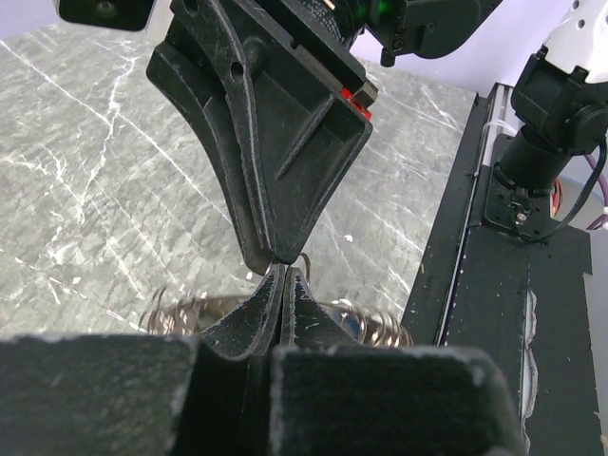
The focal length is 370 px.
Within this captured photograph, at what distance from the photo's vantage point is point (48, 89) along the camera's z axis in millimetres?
497

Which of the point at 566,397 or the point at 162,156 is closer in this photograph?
the point at 566,397

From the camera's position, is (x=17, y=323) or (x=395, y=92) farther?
(x=395, y=92)

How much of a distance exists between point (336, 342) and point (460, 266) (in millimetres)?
316

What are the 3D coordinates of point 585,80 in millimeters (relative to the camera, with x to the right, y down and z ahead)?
(246, -131, 320)

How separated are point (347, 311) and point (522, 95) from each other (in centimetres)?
28.6

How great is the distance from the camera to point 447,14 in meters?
0.219

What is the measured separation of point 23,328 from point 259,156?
25.0cm

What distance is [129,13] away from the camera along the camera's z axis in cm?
18.9

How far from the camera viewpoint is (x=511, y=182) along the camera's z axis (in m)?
0.430

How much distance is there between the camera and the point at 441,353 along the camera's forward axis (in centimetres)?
3.3

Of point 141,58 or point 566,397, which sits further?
point 141,58

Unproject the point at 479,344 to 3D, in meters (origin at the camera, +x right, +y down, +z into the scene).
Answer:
(0.145, 0.093, 0.302)

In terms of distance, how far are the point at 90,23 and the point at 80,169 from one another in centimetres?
25.4

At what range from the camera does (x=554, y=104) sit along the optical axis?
1.134 feet

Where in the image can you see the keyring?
(308, 269)

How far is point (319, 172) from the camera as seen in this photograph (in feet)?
0.535

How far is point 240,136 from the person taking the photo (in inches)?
5.96
